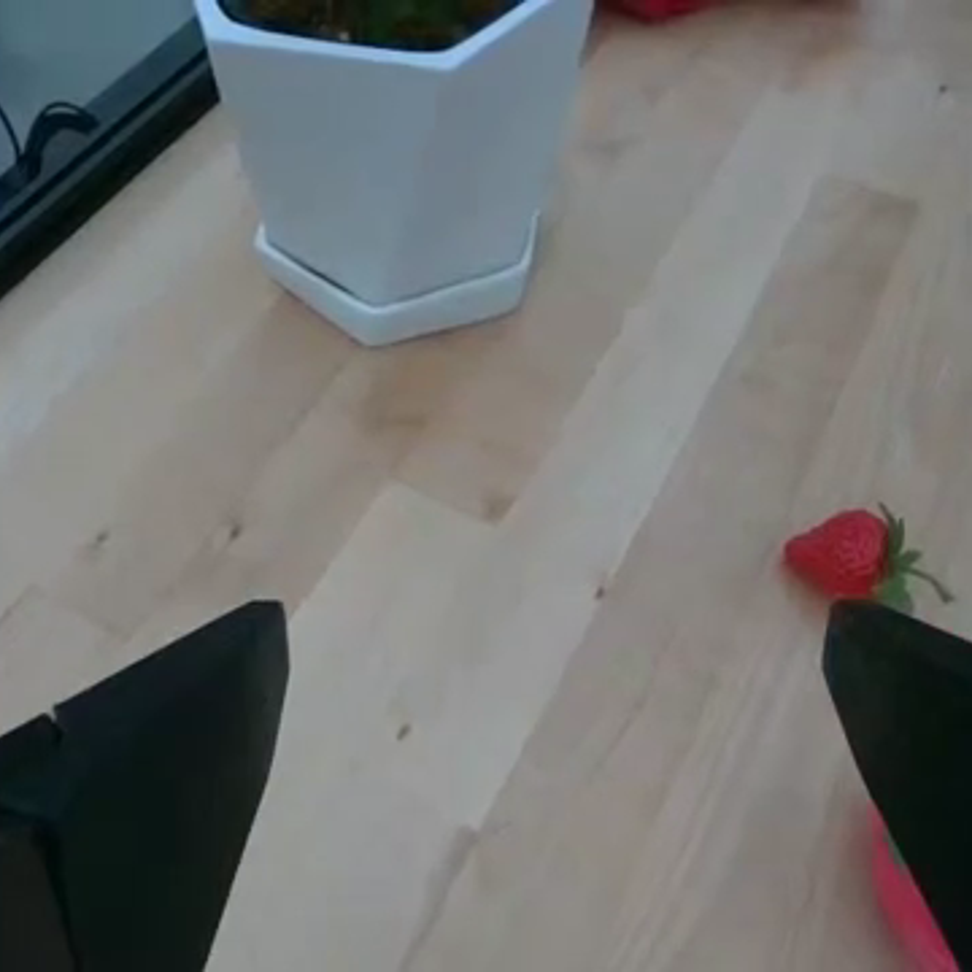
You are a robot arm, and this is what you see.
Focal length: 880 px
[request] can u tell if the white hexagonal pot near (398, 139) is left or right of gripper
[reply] Left.
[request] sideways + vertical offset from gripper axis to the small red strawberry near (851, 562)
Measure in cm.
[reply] 11.5 centimetres to the right, 6.9 centimetres down.
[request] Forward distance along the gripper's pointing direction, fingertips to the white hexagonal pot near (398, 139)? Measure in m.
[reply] 0.208 metres.
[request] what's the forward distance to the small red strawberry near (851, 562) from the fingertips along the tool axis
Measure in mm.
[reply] 177 millimetres.
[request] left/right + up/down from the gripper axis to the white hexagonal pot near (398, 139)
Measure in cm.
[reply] 3.9 centimetres to the left, 6.7 centimetres up.
